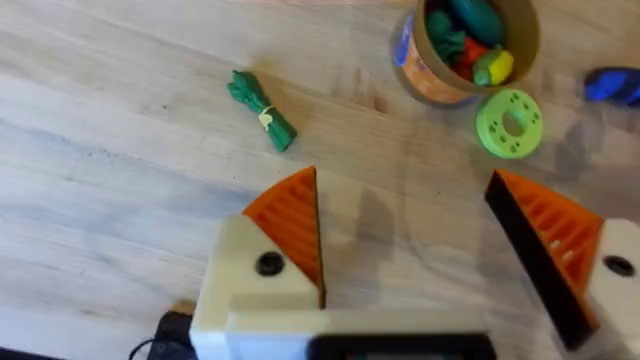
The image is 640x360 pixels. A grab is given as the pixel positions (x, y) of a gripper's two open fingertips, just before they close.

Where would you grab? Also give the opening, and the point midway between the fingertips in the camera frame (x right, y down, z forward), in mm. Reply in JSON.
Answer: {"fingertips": [[249, 122], [284, 108]], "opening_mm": 47, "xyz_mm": [-60, -83, 439]}

